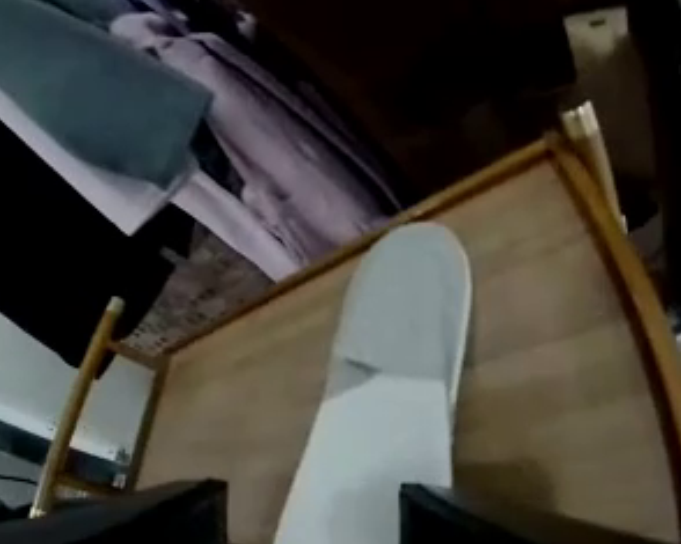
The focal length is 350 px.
Comparing how far the shelf @ (540, 346) and the spot at (357, 260) are from the camera, the farther is the spot at (357, 260).
The spot at (489, 251) lies at roughly 234 millimetres from the camera.
The distance from the shelf @ (540, 346) to the spot at (489, 251) is 81 millimetres.
The spot at (533, 177) has a depth from the camera of 243 millimetres.
Seen from the camera, the spot at (163, 8) lies further off than the spot at (110, 133) by about 83 millimetres.
The spot at (596, 318) lies at roughly 160 millimetres from the camera.
